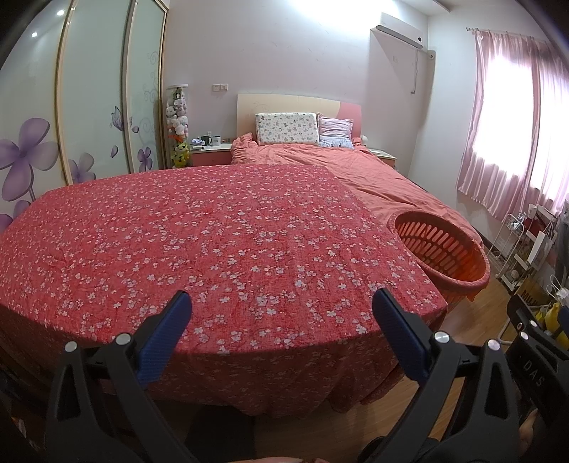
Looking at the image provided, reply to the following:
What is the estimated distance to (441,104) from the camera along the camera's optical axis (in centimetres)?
201.8

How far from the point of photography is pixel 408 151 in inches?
107.63

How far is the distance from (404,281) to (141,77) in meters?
2.255

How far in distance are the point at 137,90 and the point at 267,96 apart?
135.2cm

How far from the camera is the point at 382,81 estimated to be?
2.129m

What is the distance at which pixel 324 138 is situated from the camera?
86.79 inches

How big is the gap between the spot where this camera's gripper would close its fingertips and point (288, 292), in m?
0.127

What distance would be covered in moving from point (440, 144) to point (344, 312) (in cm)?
315.8

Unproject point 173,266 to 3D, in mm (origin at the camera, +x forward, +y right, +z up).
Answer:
(269, -149, -45)

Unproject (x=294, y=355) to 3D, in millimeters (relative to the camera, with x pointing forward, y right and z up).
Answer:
(199, 12, -125)

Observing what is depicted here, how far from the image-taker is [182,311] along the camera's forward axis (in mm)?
96

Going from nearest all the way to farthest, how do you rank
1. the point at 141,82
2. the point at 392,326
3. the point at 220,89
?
the point at 392,326 < the point at 141,82 < the point at 220,89

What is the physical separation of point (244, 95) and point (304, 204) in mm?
2147

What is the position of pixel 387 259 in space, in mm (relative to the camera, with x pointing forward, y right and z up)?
(313, 162, -41)

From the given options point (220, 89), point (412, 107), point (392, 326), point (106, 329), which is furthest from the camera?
point (412, 107)

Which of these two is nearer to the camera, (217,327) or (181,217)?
(217,327)

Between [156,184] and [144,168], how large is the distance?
1.558 metres

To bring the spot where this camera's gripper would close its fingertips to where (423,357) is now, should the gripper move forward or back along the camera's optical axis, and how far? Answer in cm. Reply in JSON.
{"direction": "back", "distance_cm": 7.3}

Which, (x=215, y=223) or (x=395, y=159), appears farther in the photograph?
(x=395, y=159)

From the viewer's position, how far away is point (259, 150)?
6.004ft

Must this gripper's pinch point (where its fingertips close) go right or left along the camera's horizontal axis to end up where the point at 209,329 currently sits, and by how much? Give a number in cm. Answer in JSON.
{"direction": "left", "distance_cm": 7.5}

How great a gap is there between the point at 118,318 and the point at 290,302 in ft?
0.677

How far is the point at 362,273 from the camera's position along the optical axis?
0.935 ft

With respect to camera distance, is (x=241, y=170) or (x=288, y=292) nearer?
(x=288, y=292)

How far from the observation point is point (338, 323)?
218mm

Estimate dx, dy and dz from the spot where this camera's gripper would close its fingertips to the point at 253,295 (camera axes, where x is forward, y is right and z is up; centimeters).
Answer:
(11.4, -3.5, -3.7)

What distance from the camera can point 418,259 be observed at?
324mm
